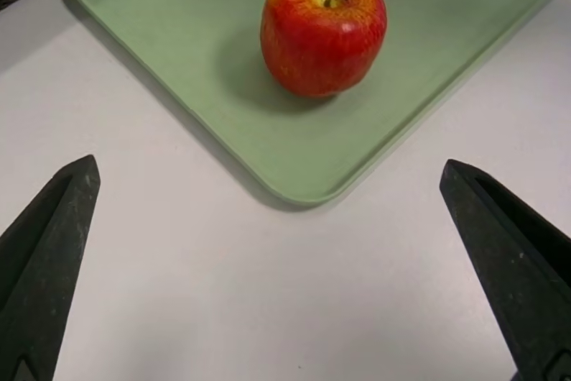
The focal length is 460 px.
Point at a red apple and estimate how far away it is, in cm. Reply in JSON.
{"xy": [324, 16], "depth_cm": 26.3}
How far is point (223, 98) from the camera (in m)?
0.321
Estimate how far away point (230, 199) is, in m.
0.295
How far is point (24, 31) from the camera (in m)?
0.339
